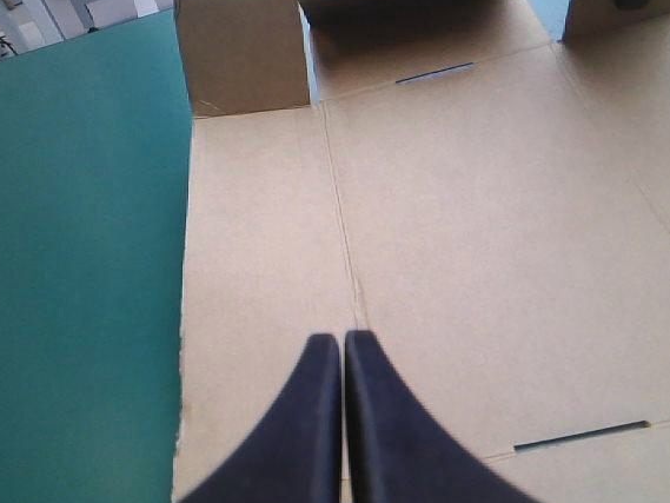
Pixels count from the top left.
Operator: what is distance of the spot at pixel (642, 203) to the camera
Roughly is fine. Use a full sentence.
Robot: From where the picture was taken, the spot at pixel (642, 203) is about 34 cm away.
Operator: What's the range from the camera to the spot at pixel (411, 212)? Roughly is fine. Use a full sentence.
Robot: The depth of the spot at pixel (411, 212) is 36 cm.
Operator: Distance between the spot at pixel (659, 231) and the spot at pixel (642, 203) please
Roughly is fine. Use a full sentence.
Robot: The estimated distance from the spot at pixel (642, 203) to the spot at pixel (659, 231) is 2 cm.
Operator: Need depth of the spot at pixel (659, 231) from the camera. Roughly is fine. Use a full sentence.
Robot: By my estimate, the spot at pixel (659, 231) is 32 cm from the camera.
